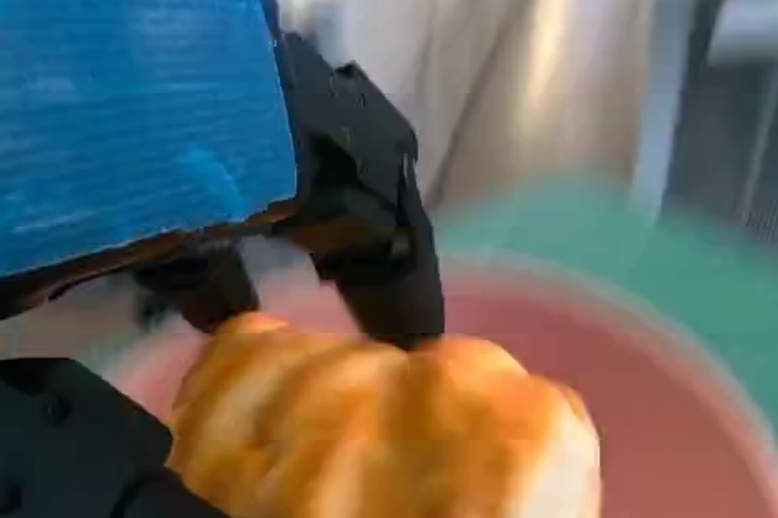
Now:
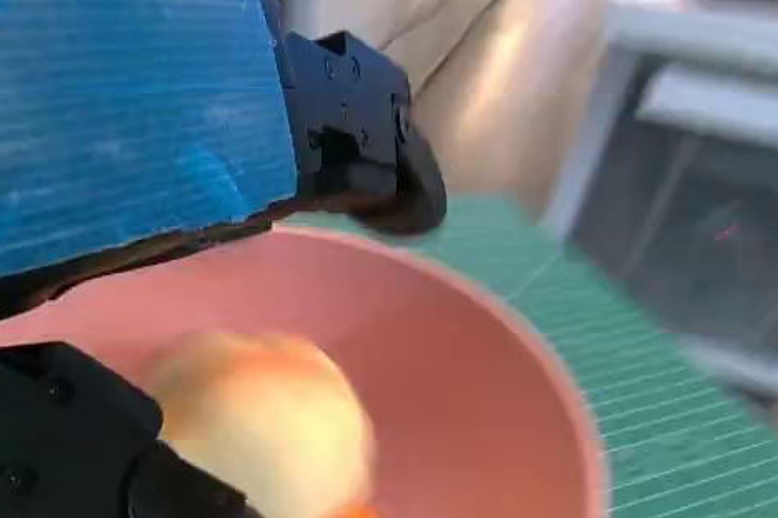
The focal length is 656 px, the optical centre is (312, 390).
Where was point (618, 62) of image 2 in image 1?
[678, 5]
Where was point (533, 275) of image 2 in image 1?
[636, 252]
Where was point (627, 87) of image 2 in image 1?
[690, 28]
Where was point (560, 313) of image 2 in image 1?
[677, 286]
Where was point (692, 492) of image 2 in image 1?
out of view
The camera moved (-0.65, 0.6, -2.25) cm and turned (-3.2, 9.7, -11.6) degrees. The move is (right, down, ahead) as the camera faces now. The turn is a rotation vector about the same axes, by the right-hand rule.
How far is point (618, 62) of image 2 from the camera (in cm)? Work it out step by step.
Same point in image 1: (678, 5)
Lens distortion: small
Without the rotation = (678, 5) rotated by (3.2, -9.7, 11.6) degrees = (620, 57)
Disparity in y = 57 − 62 = -5 px, too small to triangulate
Depth ≈ 89.0 cm
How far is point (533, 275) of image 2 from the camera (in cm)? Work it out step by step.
Same point in image 1: (636, 252)
Lens distortion: small
Without the rotation = (636, 252) rotated by (3.2, -9.7, 11.6) degrees = (533, 278)
Disparity in y = 278 − 275 = 3 px, too small to triangulate
Depth ≈ 45.6 cm
